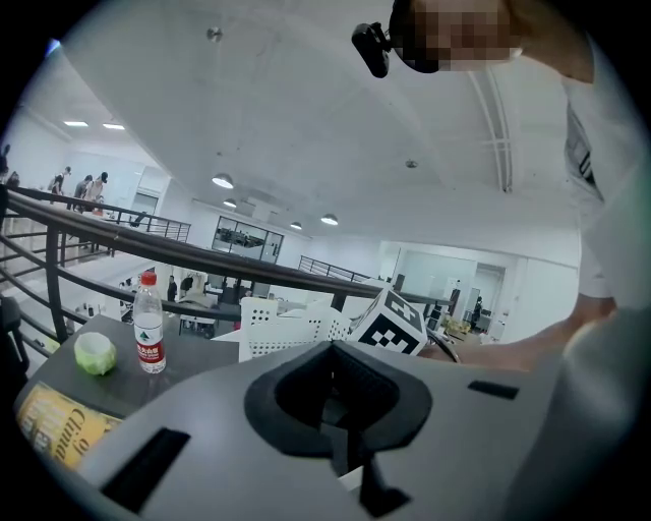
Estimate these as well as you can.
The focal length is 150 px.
Question: camera to point (436, 292) longer than camera to point (442, 186)?
Answer: Yes

Question: I need the actual distance from point (420, 176) to point (251, 233), not the on-screen one. I need it in cm. Just the number.
Answer: 617

Question: Using depth, how far is point (442, 186) from point (302, 165) (cm)? Just the number.
Answer: 345

Question: Of point (251, 233) and point (302, 165), which one is farther from the camera?
Answer: point (251, 233)

